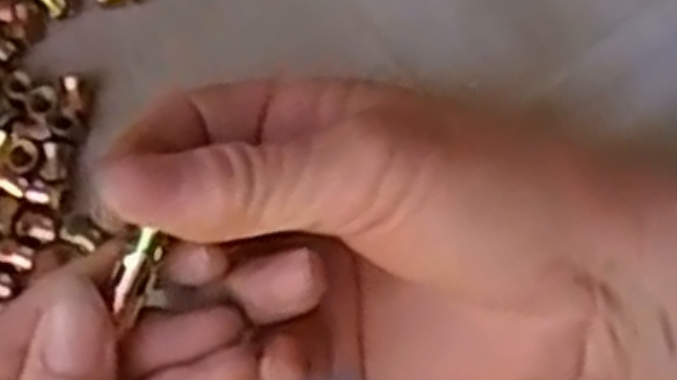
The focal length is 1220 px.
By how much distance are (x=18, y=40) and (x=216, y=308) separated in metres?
0.132

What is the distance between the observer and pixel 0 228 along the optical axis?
346 mm

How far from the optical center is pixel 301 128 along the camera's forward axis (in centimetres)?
29.7

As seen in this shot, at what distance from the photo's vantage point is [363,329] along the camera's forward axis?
0.301m

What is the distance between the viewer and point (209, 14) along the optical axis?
1.219 ft

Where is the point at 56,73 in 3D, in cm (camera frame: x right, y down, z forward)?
(-8.3, -3.4, 36.1)

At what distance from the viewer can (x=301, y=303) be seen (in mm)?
264

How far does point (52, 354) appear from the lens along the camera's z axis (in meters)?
0.255

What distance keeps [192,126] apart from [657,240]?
110 mm

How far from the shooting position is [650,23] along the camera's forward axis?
35.9 centimetres

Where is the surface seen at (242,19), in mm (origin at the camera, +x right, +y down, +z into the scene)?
(-29, -51, 371)

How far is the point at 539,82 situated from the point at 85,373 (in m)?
0.162

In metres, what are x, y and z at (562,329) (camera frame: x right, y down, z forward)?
(0.051, 0.032, 0.280)

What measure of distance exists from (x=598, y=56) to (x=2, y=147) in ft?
0.569

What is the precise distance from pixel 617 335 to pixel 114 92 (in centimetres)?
16.6

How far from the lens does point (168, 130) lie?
283 millimetres

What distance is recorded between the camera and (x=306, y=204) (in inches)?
10.34

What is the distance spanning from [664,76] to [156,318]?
0.173 meters
